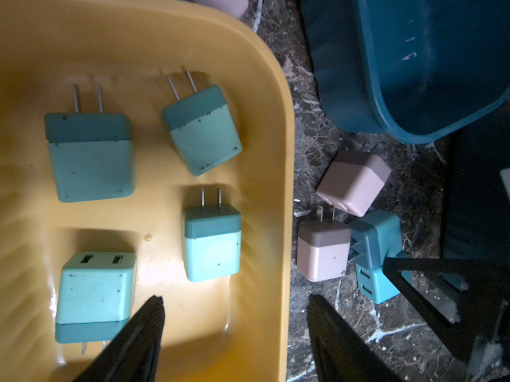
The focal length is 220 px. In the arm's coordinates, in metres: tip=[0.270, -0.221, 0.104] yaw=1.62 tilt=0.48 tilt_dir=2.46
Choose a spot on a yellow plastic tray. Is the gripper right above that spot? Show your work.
Yellow plastic tray: at (11, 45)
Spot straight below the gripper: (204, 248)
Gap right in the image ≈ -0.093 m
Gap up in the image ≈ 0.110 m
Image right, in the arm's axes = (cos(yaw), sin(yaw)) = (cos(1.62), sin(1.62)) = (-0.049, 0.999)
Image up, in the arm's axes = (-sin(yaw), cos(yaw)) = (-0.999, -0.049)
Move = gap right · image right + gap up · image up = -0.093 · (-0.049, 0.999) + 0.110 · (-0.999, -0.049) = (-0.105, -0.098) m
Target = tip + move = (0.270, -0.221) + (-0.105, -0.098) = (0.165, -0.319) m
Length of the move = √((-0.105)² + (-0.098)²) = 0.144 m
Lined up (within 0.02 m)? 0.144 ≥ 0.02, so no
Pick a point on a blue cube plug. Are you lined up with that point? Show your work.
Blue cube plug: at (90, 144)
Spot straight below the gripper: (204, 248)
Gap right in the image ≈ -0.064 m
Gap up in the image ≈ 0.067 m
Image right, in the arm's axes = (cos(yaw), sin(yaw)) = (cos(1.62), sin(1.62)) = (-0.049, 0.999)
Image up, in the arm's axes = (-sin(yaw), cos(yaw)) = (-0.999, -0.049)
Move = gap right · image right + gap up · image up = -0.064 · (-0.049, 0.999) + 0.067 · (-0.999, -0.049) = (-0.064, -0.067) m
Target = tip + move = (0.270, -0.221) + (-0.064, -0.067) = (0.206, -0.288) m
Length of the move = √((-0.064)² + (-0.067)²) = 0.093 m
Lined up (within 0.02 m)? 0.093 ≥ 0.02, so no
